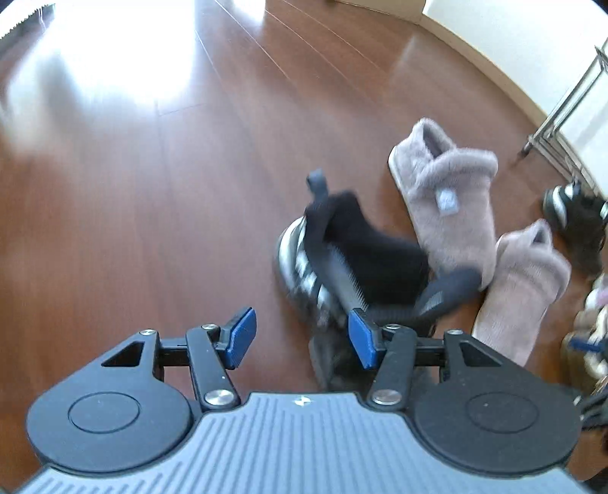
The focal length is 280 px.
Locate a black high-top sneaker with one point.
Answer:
(353,262)

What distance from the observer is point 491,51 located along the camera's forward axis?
2.587 ft

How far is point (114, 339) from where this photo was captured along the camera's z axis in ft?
0.71

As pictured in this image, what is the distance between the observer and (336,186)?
1.150 ft

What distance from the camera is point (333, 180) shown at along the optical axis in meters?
0.35

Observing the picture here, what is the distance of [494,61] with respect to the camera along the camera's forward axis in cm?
80.6

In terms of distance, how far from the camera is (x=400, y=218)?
1.170 ft
